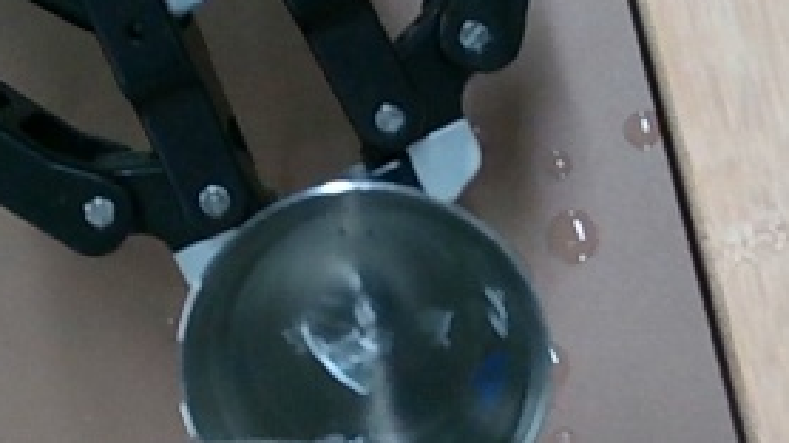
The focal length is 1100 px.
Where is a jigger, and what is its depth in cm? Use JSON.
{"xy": [364, 342], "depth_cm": 15.6}
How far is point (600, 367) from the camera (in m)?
0.251
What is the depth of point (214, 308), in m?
0.155
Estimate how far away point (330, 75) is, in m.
0.174
